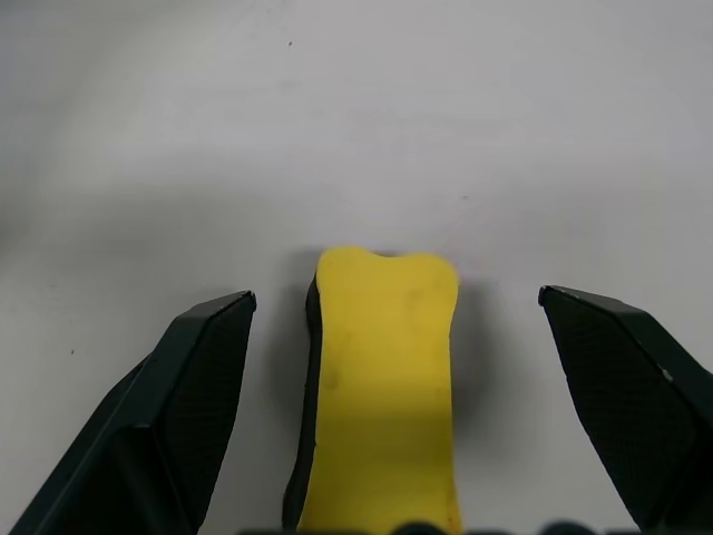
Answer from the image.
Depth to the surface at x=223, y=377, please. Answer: 8.0cm
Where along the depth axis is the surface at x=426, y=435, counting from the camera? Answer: 9.0cm
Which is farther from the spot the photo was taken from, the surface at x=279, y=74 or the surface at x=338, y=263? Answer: the surface at x=279, y=74
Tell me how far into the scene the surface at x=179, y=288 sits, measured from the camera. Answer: 11.6cm
